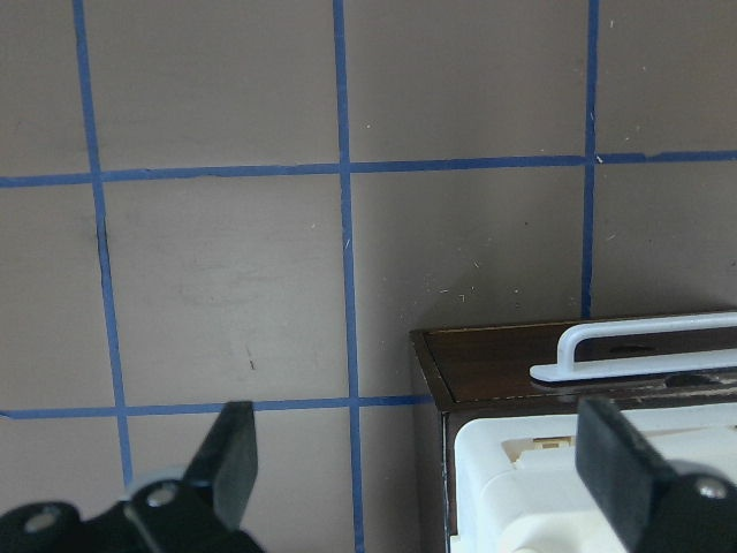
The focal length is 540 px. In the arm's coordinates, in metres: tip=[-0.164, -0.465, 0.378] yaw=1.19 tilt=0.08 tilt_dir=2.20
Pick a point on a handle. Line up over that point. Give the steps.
Handle: pixel (567, 369)
Going straight down, the gripper lands at: (381, 263)
Gap right in the picture ≈ 0.123 m
Gap up in the picture ≈ -0.057 m
Picture right, in the arm's axes = (cos(yaw), sin(yaw)) = (cos(1.19), sin(1.19)) = (0.372, 0.928)
Picture up, in the arm's axes = (-sin(yaw), cos(yaw)) = (-0.928, 0.372)
Move = gap right * picture right + gap up * picture up = 0.123 * (0.372, 0.928) + (-0.057) * (-0.928, 0.372) = (0.099, 0.093) m
Target = tip + move = (-0.164, -0.465) + (0.099, 0.093) = (-0.065, -0.372) m
Length of the move = sqrt(0.099^2 + 0.093^2) = 0.136 m
Already lined up (within 0.02 m)? 0.136 >= 0.02, so no
